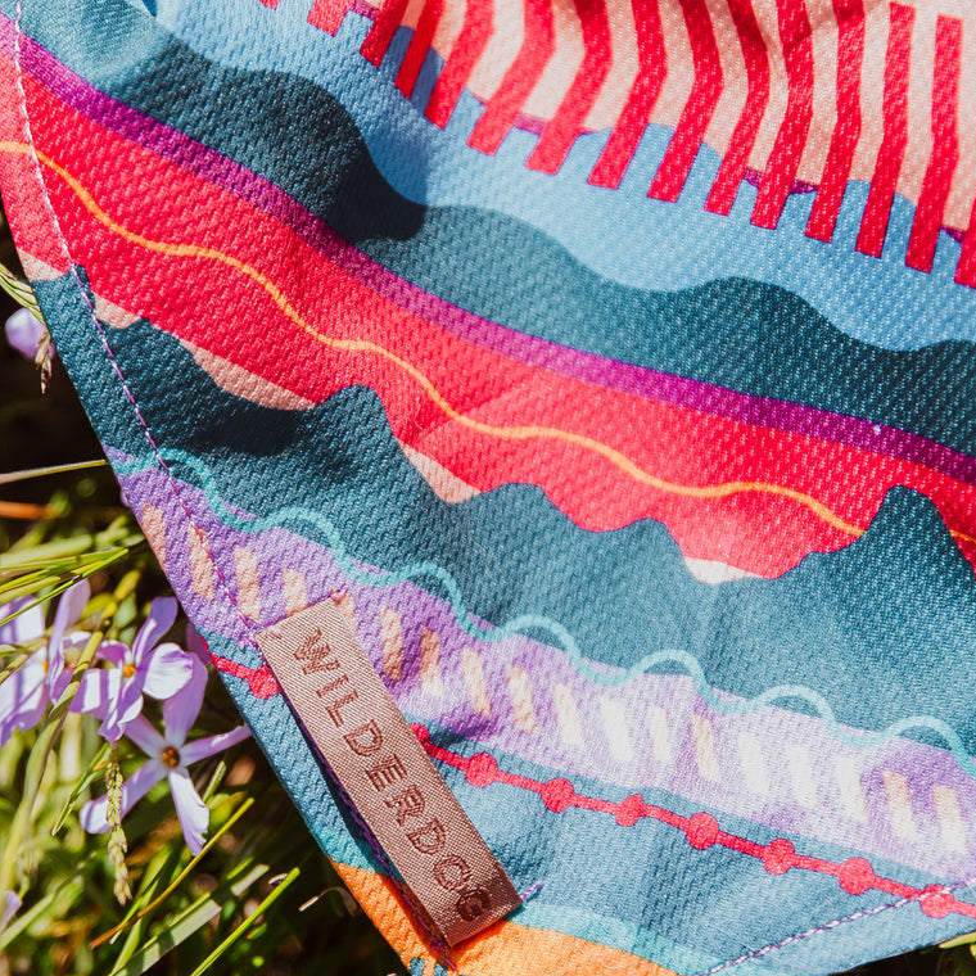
> distance from the brown tag at x=387, y=772 to pixel x=308, y=732 (millimeters)?
About 11 millimeters apart.
> distance from pixel x=665, y=935 to pixel x=254, y=834 (millimeters)?
About 61 millimeters apart.
> Estimate the distance from the camera to the brown tag at x=387, y=772. (in millimeters)
I'd estimate 218 millimeters.
> What is the distance between the camera and pixel x=308, y=732 (millimeters)?
Estimated at 219 millimeters.
> camera to pixel x=254, y=834 distance pls
(in millimeters)
It's roughly 248 millimeters from the lens.
> What distance is pixel x=665, y=935 from the camera at (millimeters)?
219 millimeters.
> distance camera pixel x=864, y=809
(in millimeters)
The camera is 220 millimeters from pixel x=864, y=809.
